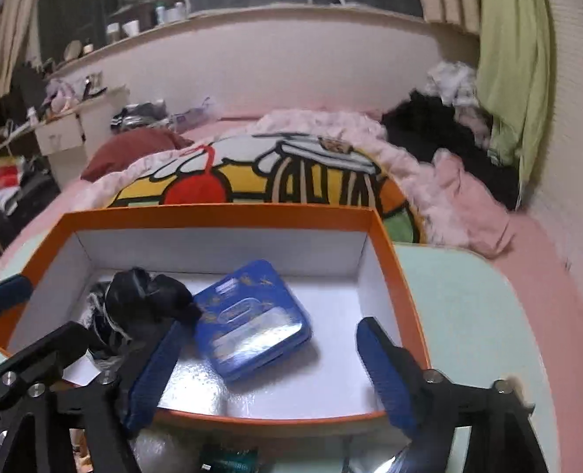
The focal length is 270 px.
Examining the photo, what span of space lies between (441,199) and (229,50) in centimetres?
113.9

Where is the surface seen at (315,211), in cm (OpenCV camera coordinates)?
(1.5, -1.6, 17.0)

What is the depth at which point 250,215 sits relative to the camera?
171 millimetres

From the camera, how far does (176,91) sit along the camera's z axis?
1.164m

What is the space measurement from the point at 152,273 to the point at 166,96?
1.359 m

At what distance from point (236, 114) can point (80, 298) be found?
126.4 cm

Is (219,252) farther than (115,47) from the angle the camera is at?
No

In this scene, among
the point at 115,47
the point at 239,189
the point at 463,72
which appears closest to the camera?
the point at 239,189

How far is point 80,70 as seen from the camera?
1031 millimetres

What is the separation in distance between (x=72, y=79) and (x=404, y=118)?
1.890 metres

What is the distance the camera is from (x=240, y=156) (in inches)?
10.76

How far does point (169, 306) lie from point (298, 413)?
0.095 metres

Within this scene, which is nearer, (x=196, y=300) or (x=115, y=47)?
(x=196, y=300)

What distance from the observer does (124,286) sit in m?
0.136

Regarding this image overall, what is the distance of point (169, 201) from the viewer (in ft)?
0.833

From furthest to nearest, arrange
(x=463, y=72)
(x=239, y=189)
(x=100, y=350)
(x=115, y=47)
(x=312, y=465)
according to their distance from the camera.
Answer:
(x=115, y=47)
(x=463, y=72)
(x=239, y=189)
(x=100, y=350)
(x=312, y=465)

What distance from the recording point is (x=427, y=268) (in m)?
0.226

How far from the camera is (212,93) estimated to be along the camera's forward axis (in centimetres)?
117.6

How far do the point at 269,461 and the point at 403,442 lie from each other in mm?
78

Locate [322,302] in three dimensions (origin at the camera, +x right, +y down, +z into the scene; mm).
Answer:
(22, 46, 186)

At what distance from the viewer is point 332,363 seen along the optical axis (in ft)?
0.496

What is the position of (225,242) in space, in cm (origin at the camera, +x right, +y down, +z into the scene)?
(-4.6, 0.4, 18.3)

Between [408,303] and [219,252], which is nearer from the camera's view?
[408,303]
